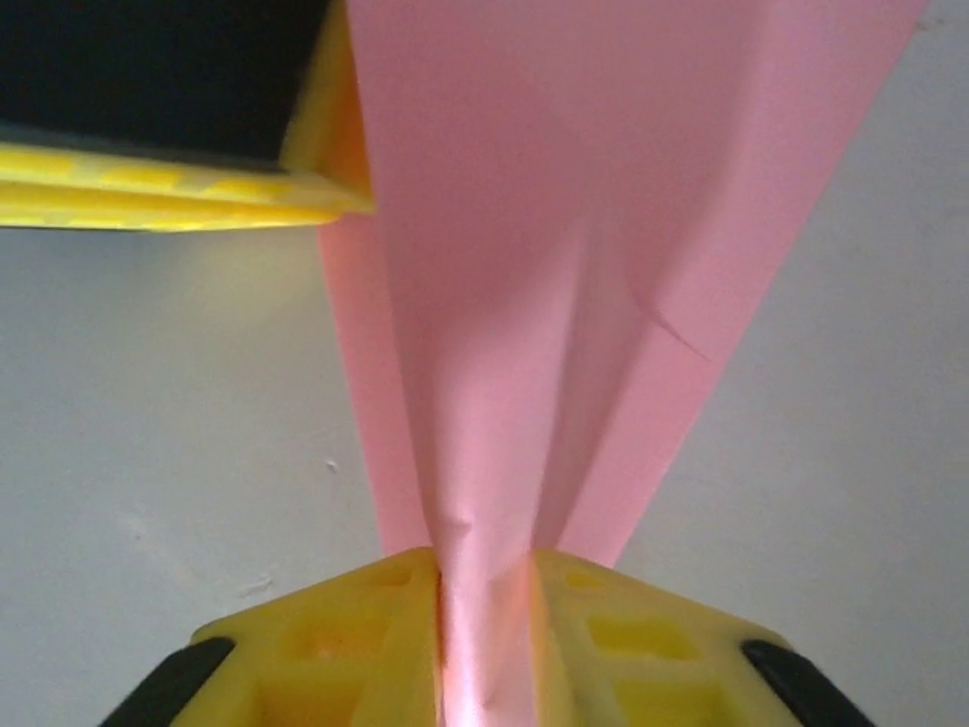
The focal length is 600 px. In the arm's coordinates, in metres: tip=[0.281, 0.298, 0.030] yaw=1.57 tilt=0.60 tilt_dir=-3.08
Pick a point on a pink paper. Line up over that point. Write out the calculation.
Pink paper: pixel (500, 273)
Spot straight below the gripper: (491, 565)
Gap right in the picture ≈ 0.001 m
Gap up in the picture ≈ 0.053 m
Picture right, in the arm's axes = (cos(yaw), sin(yaw)) = (cos(1.57), sin(1.57)) = (0.001, 1.000)
Picture up, in the arm's axes = (-sin(yaw), cos(yaw)) = (-1.000, 0.001)
Move = gap right × picture right + gap up × picture up = 0.001 × (0.001, 1.000) + 0.053 × (-1.000, 0.001) = (-0.053, 0.001) m
Target = tip + move = (0.281, 0.298) + (-0.053, 0.001) = (0.228, 0.299) m
Length of the move = √((-0.053)² + 0.001²) = 0.053 m
Already lined up (within 0.02 m)? 0.053 ≥ 0.02, so no
